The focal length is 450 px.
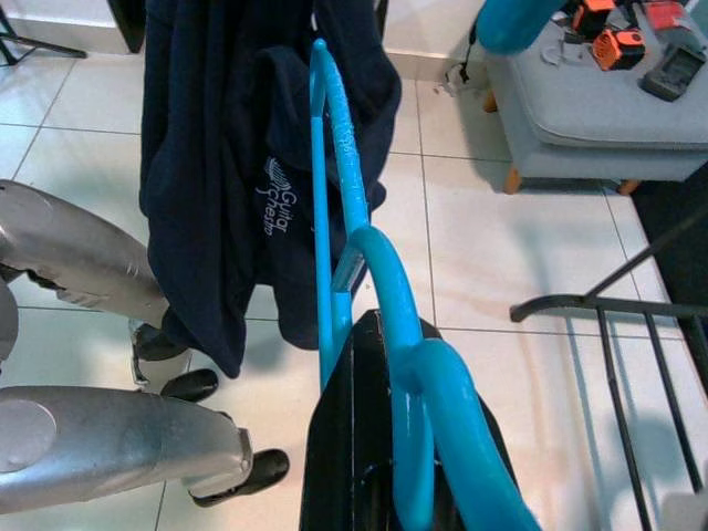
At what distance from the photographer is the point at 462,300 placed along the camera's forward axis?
106.7cm

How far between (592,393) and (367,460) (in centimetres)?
107.1

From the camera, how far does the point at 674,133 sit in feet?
3.14

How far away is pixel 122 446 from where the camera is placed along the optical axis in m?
0.38

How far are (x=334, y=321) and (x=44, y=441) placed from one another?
1.063 ft

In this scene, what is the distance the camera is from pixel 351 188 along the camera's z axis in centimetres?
12.8

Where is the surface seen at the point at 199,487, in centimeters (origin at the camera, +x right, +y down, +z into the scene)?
(-19.5, 29.1, 57.3)

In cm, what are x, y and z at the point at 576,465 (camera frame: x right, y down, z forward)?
(45.5, 41.2, 89.6)

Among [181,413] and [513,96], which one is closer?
[181,413]

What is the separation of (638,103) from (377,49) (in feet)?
3.07

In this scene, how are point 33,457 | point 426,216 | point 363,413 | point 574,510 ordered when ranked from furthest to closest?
1. point 426,216
2. point 574,510
3. point 33,457
4. point 363,413

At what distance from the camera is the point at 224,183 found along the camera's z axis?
0.33 meters

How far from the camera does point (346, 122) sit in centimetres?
15.2

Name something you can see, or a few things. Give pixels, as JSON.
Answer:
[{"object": "hanger", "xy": [351, 188]}]

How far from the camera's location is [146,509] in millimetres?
807

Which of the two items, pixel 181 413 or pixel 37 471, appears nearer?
pixel 37 471

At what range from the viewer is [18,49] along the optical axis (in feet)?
4.34

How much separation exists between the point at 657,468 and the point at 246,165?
1017 mm
